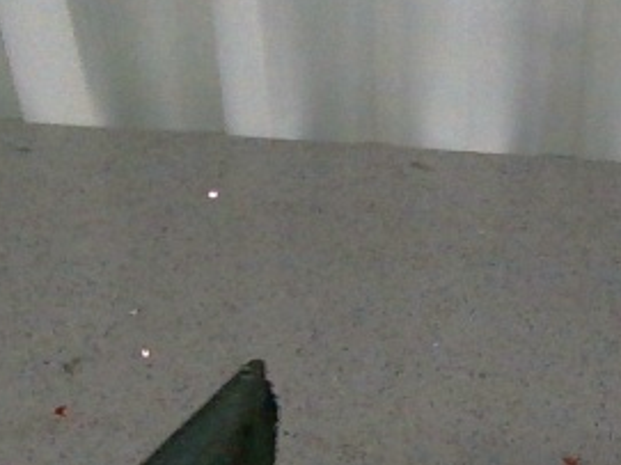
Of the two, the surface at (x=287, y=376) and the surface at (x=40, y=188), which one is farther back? surface at (x=40, y=188)
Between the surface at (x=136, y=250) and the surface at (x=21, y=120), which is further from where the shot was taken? surface at (x=21, y=120)
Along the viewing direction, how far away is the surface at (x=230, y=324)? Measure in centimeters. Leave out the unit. 50.1
